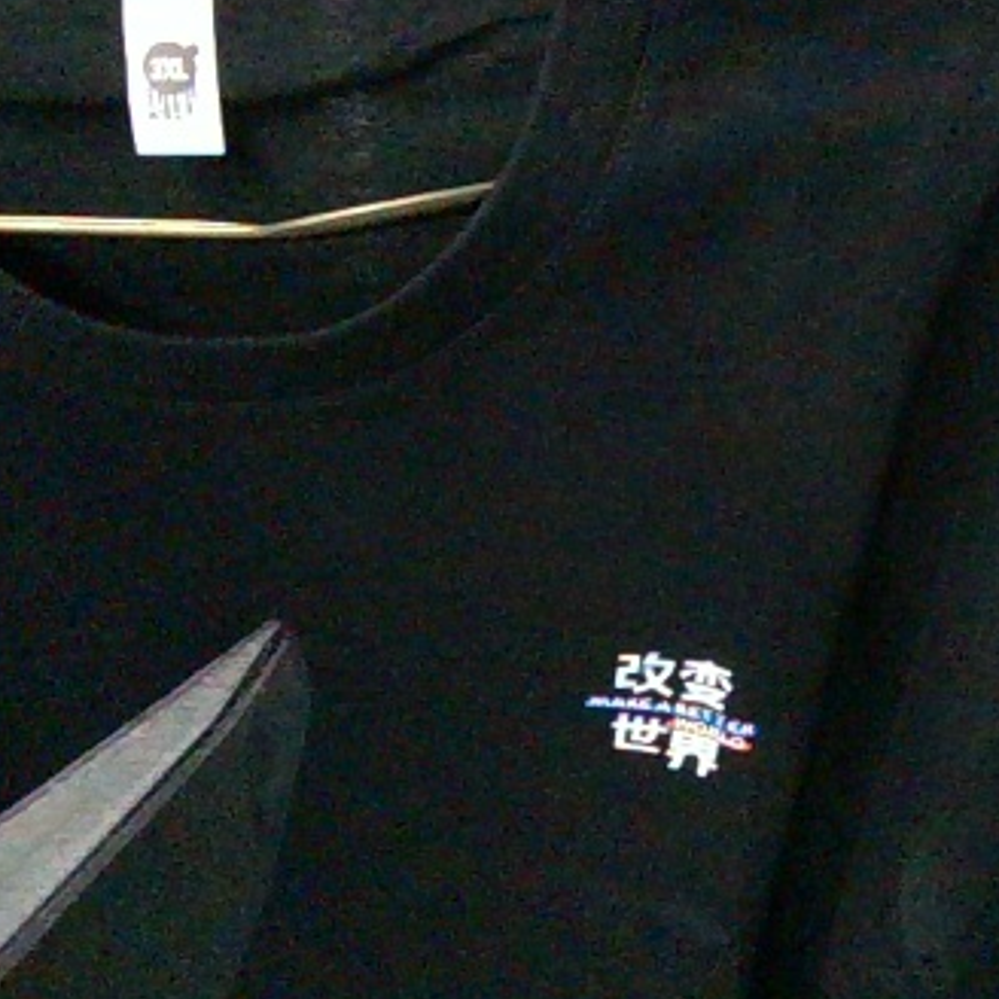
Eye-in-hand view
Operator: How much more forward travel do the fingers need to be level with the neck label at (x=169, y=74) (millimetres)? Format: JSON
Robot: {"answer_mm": 186}
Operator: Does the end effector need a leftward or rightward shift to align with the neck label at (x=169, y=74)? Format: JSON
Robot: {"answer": "left"}
